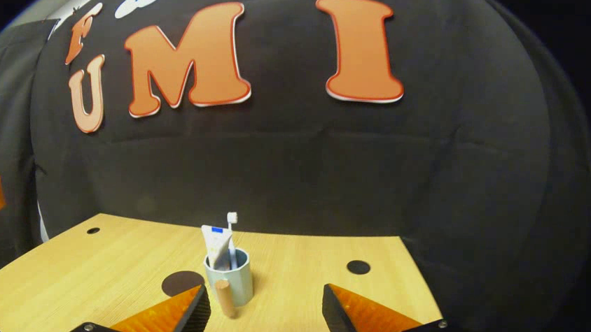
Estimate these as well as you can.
i need the depth for the pale blue cup located at column 232, row 281
In centimetres, please.
Answer:
30.4
i need the depth for the wooden desktop located at column 94, row 279
In centimetres, please.
Answer:
30.4
i need the depth for the toothpaste tube located at column 217, row 247
In centimetres, please.
Answer:
30.3
i need the depth for the surface at column 169, row 192
In centimetres, please.
Answer:
59.7
i need the depth for the dark round coaster located at column 182, row 282
In centimetres, please.
Answer:
37.8
i need the depth for the surface at column 110, row 107
In centimetres, please.
Answer:
51.6
What's the 3D distance the dark round coaster located at column 182, row 282 to the wooden desktop located at column 94, row 279 in centimetres?
Answer:
24.7
Is the surface at column 185, row 312 set back farther from the camera than the surface at column 248, row 205? Reply YES or NO.
Answer:
NO
